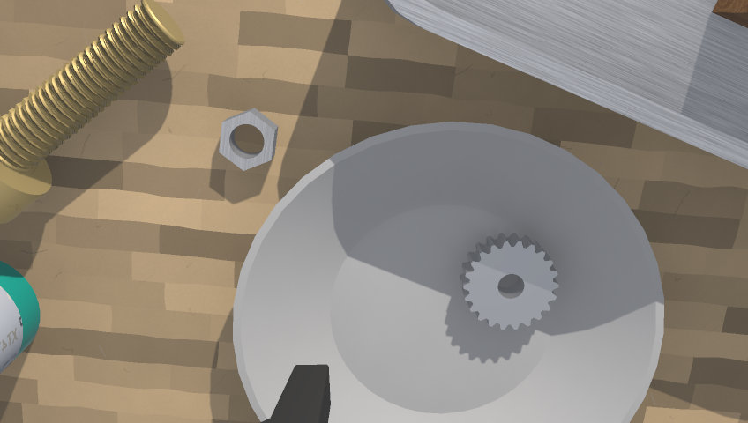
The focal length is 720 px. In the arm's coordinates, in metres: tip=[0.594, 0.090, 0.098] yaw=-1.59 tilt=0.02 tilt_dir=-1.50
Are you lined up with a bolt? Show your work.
Bolt: pixel (78, 100)
Spot straight below the gripper: (471, 205)
Error right in the picture ≈ -0.135 m
Error up in the picture ≈ 0.046 m
Picture right, in the arm's axes = (cos(yaw), sin(yaw)) = (cos(-1.59), sin(-1.59)) = (-0.019, -1.000)
Picture up, in the arm's axes = (-sin(yaw), cos(yaw)) = (1.000, -0.019)
Move = error right * picture right + error up * picture up = -0.135 * (-0.019, -1.000) + 0.046 * (1.000, -0.019) = (0.049, 0.134) m
New position = tip + move = (0.594, 0.090) + (0.049, 0.134) = (0.643, 0.224) m
Length of the move = sqrt(0.049^2 + 0.134^2) = 0.143 m
Lined up (within 0.02 m)? 0.143 >= 0.02, so no
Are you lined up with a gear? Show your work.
Gear: pixel (516, 296)
Spot straight below the gripper: (471, 205)
Error right in the picture ≈ 0.016 m
Error up in the picture ≈ -0.034 m
Picture right, in the arm's axes = (cos(yaw), sin(yaw)) = (cos(-1.59), sin(-1.59)) = (-0.019, -1.000)
Picture up, in the arm's axes = (-sin(yaw), cos(yaw)) = (1.000, -0.019)
Move = error right * picture right + error up * picture up = 0.016 * (-0.019, -1.000) + (-0.034) * (1.000, -0.019) = (-0.034, -0.015) m
New position = tip + move = (0.594, 0.090) + (-0.034, -0.015) = (0.560, 0.075) m
Length of the move = sqrt((-0.034)^2 + (-0.015)^2) = 0.037 m
Lined up (within 0.02 m)? 0.037 >= 0.02, so no
